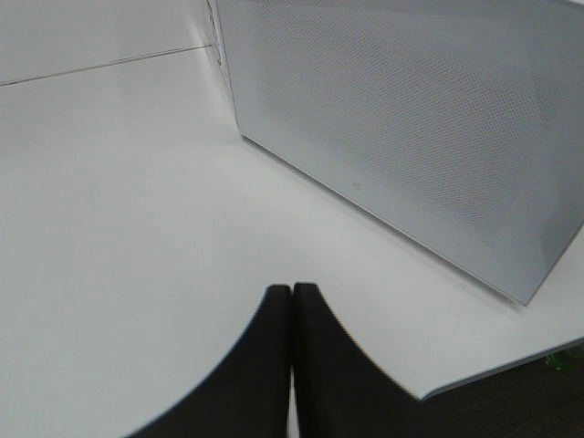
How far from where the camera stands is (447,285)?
40.1 centimetres

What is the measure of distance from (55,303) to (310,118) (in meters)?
0.29

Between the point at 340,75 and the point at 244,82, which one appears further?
the point at 244,82

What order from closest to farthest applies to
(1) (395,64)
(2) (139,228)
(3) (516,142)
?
1. (3) (516,142)
2. (1) (395,64)
3. (2) (139,228)

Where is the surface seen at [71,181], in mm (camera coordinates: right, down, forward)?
(-254, -21, 526)

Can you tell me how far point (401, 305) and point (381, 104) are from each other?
6.77 inches

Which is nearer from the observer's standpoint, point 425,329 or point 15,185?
point 425,329

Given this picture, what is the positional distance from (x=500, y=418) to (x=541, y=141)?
110.9 centimetres

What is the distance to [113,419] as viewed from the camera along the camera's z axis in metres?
0.34

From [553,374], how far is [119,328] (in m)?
1.07

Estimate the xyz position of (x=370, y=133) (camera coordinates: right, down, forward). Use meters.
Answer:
(0.069, -0.056, 0.388)

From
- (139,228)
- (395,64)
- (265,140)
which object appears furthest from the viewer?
(265,140)

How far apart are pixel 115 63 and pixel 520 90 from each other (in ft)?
2.01

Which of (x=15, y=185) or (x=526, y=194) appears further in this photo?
(x=15, y=185)

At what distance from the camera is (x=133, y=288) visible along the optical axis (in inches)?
16.51

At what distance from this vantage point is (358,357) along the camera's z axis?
8.2cm

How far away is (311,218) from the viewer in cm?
46.4

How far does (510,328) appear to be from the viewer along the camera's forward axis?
37.2 centimetres

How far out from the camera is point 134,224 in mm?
474

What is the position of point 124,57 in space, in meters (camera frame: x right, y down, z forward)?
(-0.262, -0.224, 0.716)

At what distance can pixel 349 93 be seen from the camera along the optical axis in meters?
0.38

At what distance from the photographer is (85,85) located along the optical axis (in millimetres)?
667

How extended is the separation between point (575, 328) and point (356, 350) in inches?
14.46
